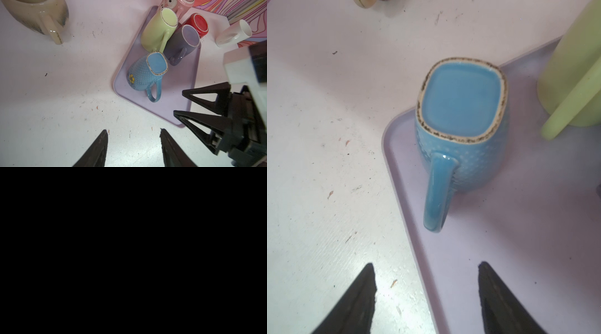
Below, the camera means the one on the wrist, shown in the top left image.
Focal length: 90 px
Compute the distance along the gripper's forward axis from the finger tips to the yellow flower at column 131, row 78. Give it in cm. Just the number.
16.2
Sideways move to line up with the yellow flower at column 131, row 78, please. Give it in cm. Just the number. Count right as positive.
-0.4
